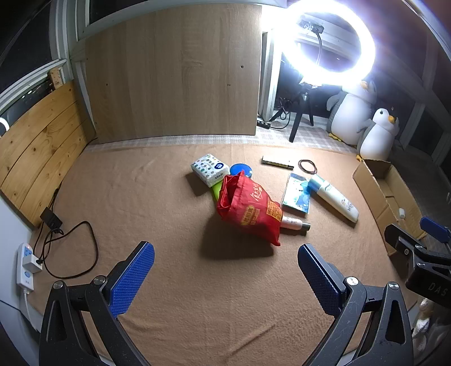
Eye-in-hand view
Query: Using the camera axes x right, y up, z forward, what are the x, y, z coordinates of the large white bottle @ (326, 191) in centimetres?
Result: (21.7, 0.2, 33.3)
